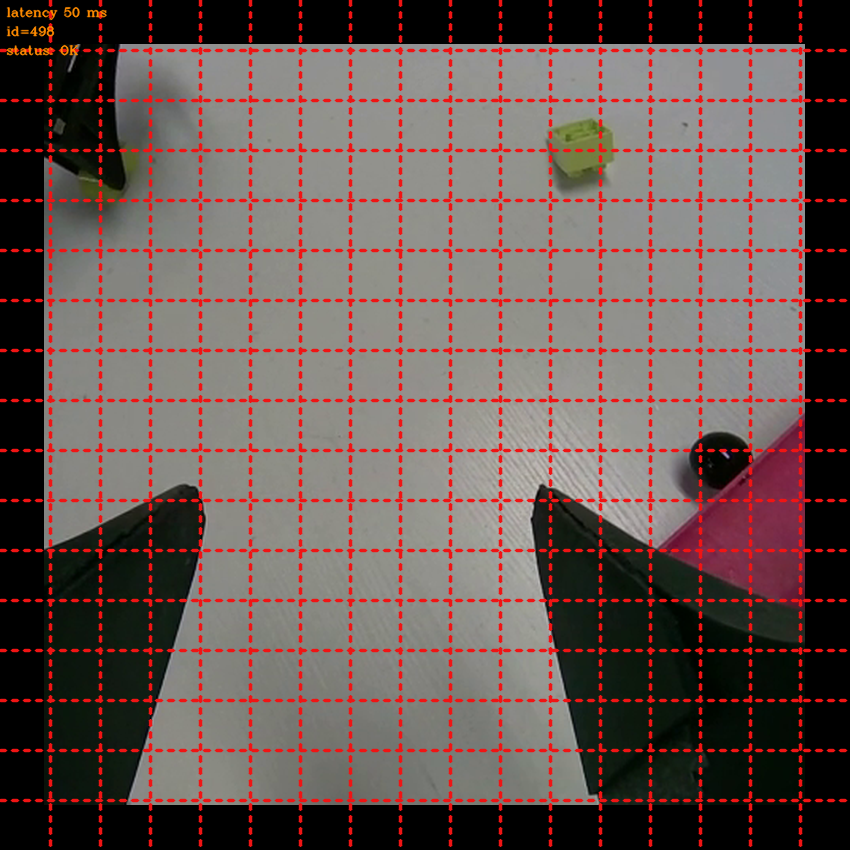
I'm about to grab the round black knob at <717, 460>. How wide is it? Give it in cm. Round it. Around 3 cm.
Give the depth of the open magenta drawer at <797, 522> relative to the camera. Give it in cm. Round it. Around 32 cm.
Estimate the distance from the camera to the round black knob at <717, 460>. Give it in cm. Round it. Around 32 cm.
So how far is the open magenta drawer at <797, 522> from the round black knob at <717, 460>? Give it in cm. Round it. Around 6 cm.
